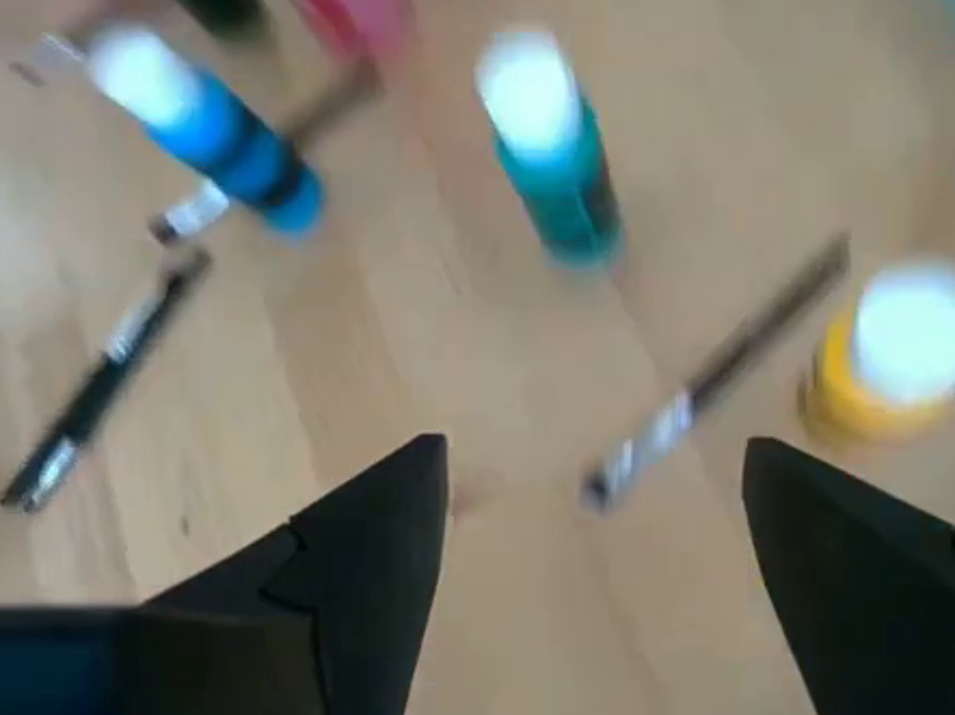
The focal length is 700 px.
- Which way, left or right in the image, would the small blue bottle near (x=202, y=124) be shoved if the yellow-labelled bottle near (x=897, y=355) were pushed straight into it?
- left
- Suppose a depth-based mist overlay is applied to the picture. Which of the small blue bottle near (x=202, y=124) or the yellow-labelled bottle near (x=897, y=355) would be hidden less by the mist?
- the yellow-labelled bottle
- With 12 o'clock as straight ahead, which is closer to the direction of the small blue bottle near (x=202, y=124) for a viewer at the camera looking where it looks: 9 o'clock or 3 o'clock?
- 9 o'clock
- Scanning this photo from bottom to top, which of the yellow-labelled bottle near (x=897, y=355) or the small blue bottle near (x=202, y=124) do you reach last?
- the small blue bottle
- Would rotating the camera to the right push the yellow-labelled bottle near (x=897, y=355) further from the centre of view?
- no
